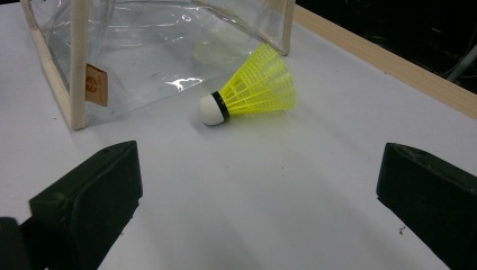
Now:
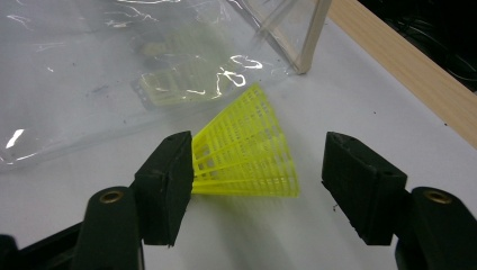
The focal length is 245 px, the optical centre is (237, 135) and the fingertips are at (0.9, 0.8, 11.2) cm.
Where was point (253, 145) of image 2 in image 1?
[272, 80]
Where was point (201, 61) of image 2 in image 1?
[216, 54]
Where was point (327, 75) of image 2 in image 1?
[302, 55]
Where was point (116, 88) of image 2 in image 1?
[165, 73]
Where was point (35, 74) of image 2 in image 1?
[110, 70]
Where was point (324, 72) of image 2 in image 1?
[300, 53]
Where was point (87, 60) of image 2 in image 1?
[141, 60]
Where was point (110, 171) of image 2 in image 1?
[175, 115]
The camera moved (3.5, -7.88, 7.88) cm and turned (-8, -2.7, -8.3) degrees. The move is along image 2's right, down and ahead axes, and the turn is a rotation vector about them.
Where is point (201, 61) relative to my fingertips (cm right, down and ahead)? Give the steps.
In image 1: (216, 54)
Lens distortion: small
Without the rotation = (216, 54) rotated by (8, 2.7, 8.3) degrees = (242, 13)
Shift in y = 13 - 61 = -48 px
Pixels from centre = 13 - 135 = -122 px
Depth = (focal length × move down - pixels from centre × move ahead) / shift = (245 × (-7.88) - (-122) × 7.88) / (-48) = (-1930.6 - (-961.36)) / (-48) = -969.24 / (-48) = 20.2 cm
Right of the camera = (x - centre x) × depth / focal length = (201 - 237) × 20.2 / 245 = -3.0 cm
Down from the camera = (y - centre y) × depth / focal length = (61 - 135) × 20.2 / 245 = -6.1 cm
From the fingertips = (right, down, depth) - fingertips = (-3.0, -6.1, 20.2) - (0.9, 0.8, 11.2) = (-3.9, -6.9, 9.0) cm
Would closing now pinch that exact spot? no
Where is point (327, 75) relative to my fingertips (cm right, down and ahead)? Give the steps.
In image 1: (302, 55)
Lens distortion: small
Without the rotation = (302, 55) rotated by (8, 2.7, 8.3) degrees = (333, 26)
Shift in y = 26 - 75 = -49 px
Pixels from centre = 26 - 135 = -109 px
Depth = (focal length × move down - pixels from centre × move ahead) / shift = (245 × (-7.88) - (-109) × 7.88) / (-49) = (-1930.6 - (-858.92)) / (-49) = -1071.68 / (-49) = 21.9 cm
Right of the camera = (x - centre x) × depth / focal length = (327 - 237) × 21.9 / 245 = 8.0 cm
Down from the camera = (y - centre y) × depth / focal length = (75 - 135) × 21.9 / 245 = -5.4 cm
From the fingertips = (right, down, depth) - fingertips = (8.0, -5.4, 21.9) - (0.9, 0.8, 11.2) = (7.1, -6.2, 10.7) cm
Would closing now pinch that exact spot? no
